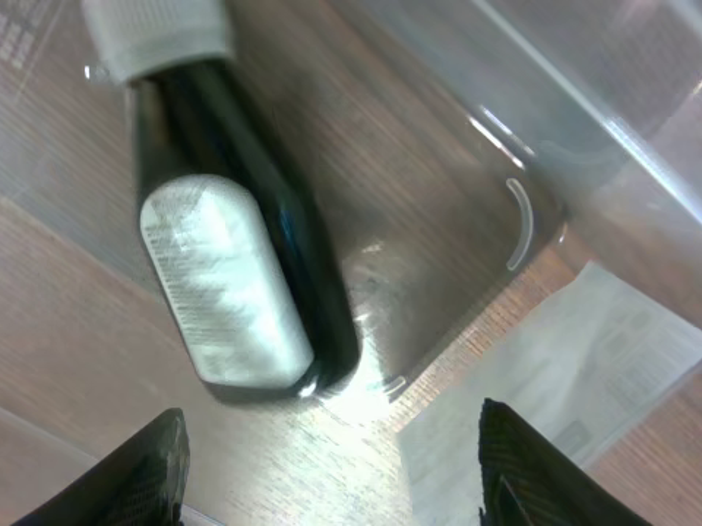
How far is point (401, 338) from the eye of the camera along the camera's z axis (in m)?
0.176

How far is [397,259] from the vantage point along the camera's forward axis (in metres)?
0.165

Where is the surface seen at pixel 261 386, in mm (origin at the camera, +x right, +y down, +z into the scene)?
(-25, 34, 128)

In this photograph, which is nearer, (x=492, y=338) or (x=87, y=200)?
(x=87, y=200)

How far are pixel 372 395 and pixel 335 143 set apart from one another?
9.6cm

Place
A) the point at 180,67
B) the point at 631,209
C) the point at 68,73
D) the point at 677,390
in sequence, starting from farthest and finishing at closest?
the point at 677,390
the point at 631,209
the point at 68,73
the point at 180,67

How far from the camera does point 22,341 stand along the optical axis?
6.58 inches

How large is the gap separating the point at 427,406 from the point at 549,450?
11.5 centimetres

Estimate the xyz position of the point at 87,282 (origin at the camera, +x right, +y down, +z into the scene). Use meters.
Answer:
(-0.093, 0.007, 0.161)

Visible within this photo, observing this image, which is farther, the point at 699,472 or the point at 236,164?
the point at 699,472

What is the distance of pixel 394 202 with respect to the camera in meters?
0.159

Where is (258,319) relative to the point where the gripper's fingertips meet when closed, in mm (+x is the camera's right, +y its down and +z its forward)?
(-17, -20, 28)

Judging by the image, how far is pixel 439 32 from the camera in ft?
0.465

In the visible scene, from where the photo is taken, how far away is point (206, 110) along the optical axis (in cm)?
11.2

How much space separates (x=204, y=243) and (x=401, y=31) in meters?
0.085

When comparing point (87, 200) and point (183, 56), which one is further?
point (87, 200)

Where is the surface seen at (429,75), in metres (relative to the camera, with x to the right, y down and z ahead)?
(0.023, -0.057, 0.145)

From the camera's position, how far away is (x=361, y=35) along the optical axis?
140 millimetres

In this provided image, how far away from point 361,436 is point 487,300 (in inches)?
2.90

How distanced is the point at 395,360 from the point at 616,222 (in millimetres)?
89

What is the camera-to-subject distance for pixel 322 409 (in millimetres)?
186

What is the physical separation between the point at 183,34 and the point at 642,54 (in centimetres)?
13.4

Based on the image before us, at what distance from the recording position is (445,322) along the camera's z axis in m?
0.175

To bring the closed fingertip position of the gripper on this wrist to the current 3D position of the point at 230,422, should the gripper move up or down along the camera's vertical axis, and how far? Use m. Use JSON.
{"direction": "down", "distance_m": 0.029}

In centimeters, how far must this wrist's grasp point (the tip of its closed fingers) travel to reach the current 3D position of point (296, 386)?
3.4

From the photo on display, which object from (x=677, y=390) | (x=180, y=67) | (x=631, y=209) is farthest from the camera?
(x=677, y=390)

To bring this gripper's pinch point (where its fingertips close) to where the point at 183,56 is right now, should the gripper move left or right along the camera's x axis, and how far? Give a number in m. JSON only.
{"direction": "left", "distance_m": 0.032}
